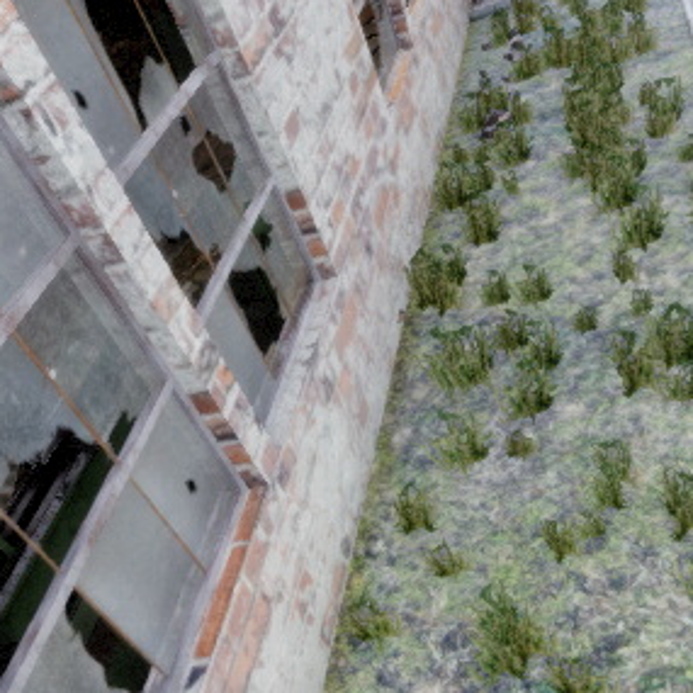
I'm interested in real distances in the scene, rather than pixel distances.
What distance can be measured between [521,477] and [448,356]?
3.87 ft

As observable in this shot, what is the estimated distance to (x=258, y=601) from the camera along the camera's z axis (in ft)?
12.4

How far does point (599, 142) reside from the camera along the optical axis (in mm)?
7193

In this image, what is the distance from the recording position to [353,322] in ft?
18.9

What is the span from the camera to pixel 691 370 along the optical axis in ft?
16.0

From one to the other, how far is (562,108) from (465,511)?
201 inches

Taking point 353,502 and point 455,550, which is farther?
point 353,502

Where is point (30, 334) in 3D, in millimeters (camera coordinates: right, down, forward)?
(-3692, -71, 9343)

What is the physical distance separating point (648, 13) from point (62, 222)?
9412 millimetres

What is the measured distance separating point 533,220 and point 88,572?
16.7 feet

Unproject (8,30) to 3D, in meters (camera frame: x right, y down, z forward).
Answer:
(-1.19, -1.09, 2.99)

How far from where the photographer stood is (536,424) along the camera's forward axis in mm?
5344

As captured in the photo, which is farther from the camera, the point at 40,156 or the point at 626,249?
the point at 626,249

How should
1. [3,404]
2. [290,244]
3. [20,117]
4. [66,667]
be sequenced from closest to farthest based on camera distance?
[20,117], [66,667], [290,244], [3,404]

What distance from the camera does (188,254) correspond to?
373 inches

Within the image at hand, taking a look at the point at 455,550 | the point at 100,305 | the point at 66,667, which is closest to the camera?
the point at 100,305

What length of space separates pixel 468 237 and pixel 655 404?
2.95 metres

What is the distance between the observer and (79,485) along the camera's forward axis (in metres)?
4.57

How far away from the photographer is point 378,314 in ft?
20.7

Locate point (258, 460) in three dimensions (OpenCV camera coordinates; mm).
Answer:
(-458, 624, 4068)

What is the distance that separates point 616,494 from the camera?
444cm

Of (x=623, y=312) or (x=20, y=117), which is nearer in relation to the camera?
(x=20, y=117)

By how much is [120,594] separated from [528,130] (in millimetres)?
6795
